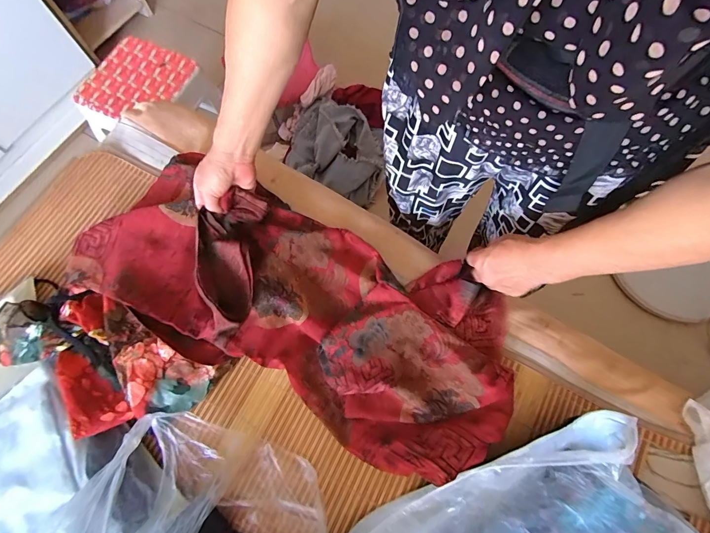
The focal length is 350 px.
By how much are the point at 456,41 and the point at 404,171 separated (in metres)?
0.27

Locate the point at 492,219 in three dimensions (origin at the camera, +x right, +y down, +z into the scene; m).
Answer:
(0.219, -0.074, 0.561)

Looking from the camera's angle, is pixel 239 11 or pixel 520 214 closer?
pixel 239 11

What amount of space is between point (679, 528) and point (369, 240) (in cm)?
45.8

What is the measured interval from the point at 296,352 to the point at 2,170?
129.7 centimetres

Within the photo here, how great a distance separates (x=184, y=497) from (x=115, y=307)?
0.799 ft

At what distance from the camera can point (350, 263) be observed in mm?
503

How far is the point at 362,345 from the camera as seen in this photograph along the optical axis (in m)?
0.46

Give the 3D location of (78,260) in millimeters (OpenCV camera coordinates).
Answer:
(-378, -8, 480)

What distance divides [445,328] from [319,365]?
6.85 inches

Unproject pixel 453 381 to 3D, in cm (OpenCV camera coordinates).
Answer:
(12.5, 14.5, 44.3)

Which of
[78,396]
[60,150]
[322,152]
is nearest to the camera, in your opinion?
[78,396]

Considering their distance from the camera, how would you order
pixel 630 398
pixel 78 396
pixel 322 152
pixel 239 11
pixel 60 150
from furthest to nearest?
pixel 60 150, pixel 322 152, pixel 630 398, pixel 78 396, pixel 239 11

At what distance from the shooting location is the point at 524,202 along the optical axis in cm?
43.0

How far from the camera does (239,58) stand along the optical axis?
35.5cm

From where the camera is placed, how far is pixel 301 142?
41.72 inches

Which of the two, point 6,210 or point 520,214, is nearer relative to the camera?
point 520,214

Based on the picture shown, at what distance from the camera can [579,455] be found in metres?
0.34

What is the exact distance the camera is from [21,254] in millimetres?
529

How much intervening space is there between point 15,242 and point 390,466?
628 mm

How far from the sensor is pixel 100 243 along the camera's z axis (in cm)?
48.9

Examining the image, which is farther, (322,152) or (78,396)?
(322,152)

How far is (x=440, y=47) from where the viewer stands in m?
0.21
